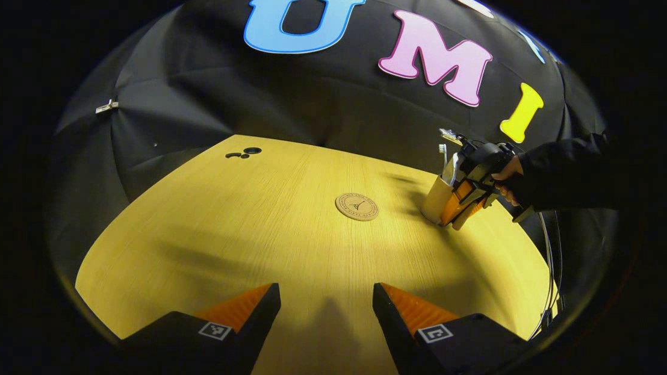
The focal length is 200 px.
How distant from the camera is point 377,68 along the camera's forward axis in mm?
423

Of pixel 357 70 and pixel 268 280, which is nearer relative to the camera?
pixel 268 280

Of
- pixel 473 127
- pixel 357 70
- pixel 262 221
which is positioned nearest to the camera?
pixel 262 221

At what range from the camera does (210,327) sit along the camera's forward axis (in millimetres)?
56

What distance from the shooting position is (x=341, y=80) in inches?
17.98

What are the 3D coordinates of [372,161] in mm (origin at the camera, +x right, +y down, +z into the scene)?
(125, -97, 612)

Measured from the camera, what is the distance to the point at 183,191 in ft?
0.98

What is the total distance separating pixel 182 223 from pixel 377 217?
35.2cm

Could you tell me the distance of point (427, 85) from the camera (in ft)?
1.43

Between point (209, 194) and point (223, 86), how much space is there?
1.326 ft

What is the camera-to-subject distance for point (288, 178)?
41.9 cm

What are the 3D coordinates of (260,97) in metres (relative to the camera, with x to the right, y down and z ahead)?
(-0.216, -0.313, 0.497)

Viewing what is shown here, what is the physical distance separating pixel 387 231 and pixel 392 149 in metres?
0.38

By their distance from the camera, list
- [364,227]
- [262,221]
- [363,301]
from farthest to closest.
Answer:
1. [364,227]
2. [262,221]
3. [363,301]

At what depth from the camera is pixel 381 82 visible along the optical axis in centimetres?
44.9

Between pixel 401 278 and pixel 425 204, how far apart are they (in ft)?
0.75

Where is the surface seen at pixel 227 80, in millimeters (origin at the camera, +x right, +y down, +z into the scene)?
(-313, -377, 436)

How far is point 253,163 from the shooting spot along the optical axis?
0.45 metres

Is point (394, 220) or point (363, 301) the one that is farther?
point (394, 220)

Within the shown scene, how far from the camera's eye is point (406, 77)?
42.8 cm

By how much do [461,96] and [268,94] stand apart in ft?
1.91

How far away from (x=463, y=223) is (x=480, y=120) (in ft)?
1.42

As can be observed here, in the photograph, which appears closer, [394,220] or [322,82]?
[394,220]
